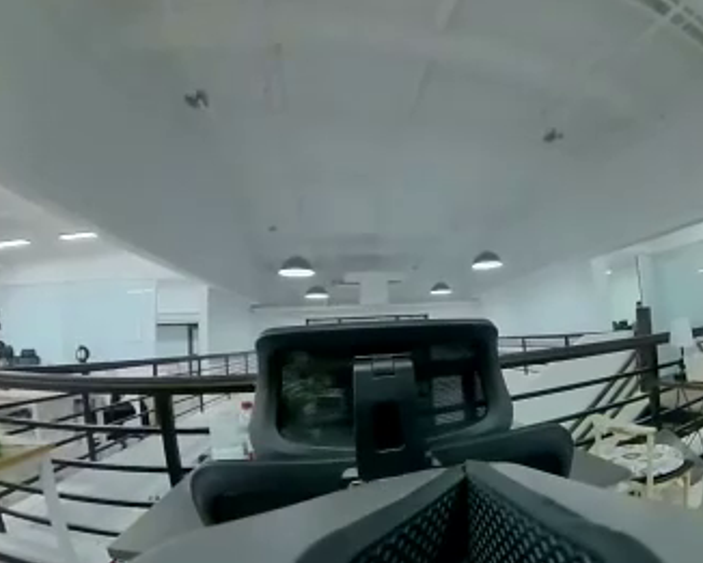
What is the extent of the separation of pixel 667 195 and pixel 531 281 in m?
2.415

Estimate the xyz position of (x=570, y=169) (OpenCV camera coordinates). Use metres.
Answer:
(2.819, -1.608, 3.572)

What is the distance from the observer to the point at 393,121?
11.064 feet

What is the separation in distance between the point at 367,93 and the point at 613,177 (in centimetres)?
298.1

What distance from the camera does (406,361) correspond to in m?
0.304

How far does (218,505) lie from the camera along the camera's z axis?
1.172ft

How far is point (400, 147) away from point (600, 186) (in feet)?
8.354

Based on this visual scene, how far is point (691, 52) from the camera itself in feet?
4.843

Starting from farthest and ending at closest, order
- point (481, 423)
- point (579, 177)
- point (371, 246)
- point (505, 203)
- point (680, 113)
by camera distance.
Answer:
point (371, 246) > point (505, 203) > point (579, 177) > point (680, 113) > point (481, 423)

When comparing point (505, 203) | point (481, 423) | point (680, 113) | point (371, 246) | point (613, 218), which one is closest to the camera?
point (481, 423)

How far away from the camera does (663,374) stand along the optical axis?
146.1cm

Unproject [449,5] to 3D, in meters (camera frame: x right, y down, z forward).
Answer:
(0.562, -2.120, 2.007)

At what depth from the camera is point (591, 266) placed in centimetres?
350.1

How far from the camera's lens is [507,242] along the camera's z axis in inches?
189.52

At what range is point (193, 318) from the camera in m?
5.212

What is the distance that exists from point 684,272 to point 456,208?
3649 millimetres

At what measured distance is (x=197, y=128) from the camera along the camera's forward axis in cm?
343.8

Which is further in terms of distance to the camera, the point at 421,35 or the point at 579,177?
the point at 579,177

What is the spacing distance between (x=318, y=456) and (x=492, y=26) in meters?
3.033

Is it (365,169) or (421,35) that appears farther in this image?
(365,169)

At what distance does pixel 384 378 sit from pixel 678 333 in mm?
2087

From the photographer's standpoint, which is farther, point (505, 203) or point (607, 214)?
point (505, 203)

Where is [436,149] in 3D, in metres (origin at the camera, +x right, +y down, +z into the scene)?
(0.945, -1.607, 3.709)
